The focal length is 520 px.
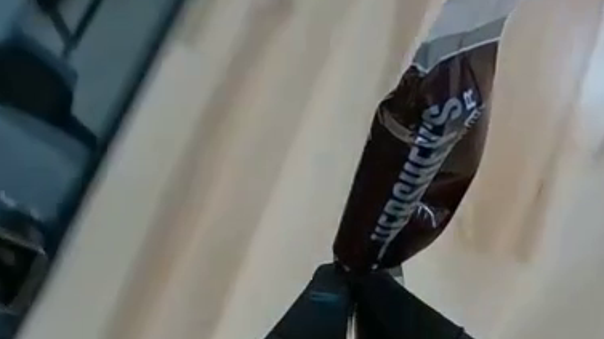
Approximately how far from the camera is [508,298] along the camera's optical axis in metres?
0.201

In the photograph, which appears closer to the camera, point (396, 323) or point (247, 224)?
point (396, 323)

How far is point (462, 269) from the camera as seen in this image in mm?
214

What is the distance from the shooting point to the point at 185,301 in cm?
27.0

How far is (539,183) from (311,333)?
0.174 meters

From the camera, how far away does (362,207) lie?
9.3cm

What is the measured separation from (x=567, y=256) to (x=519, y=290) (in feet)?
0.073

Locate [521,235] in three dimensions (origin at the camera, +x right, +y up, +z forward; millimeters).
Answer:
(89, -27, 209)

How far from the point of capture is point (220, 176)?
0.974ft

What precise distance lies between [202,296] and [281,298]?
0.047 metres

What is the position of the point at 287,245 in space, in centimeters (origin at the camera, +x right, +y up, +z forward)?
(-0.7, -3.8, 25.7)

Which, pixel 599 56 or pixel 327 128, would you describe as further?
pixel 327 128

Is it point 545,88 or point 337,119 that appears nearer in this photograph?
point 545,88

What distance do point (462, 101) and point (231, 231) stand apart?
8.19 inches

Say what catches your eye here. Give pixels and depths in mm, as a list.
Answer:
- dark brown bar (417, 162): 86 mm

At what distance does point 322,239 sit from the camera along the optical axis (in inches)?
9.83

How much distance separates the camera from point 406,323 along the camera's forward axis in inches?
3.02

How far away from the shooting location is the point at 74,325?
0.299 meters
